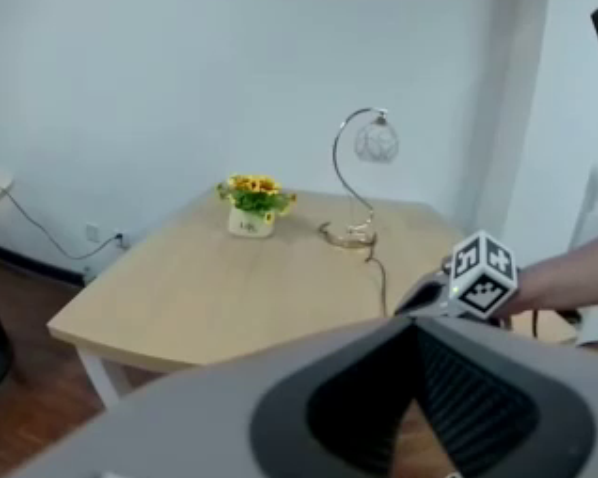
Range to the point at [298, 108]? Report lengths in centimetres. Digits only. 103.9
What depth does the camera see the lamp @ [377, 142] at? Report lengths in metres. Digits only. 0.741
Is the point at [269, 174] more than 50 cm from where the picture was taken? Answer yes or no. Yes
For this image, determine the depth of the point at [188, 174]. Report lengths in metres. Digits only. 1.171
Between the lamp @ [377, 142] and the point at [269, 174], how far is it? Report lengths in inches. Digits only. 20.8
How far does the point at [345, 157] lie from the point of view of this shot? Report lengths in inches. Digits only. 43.5
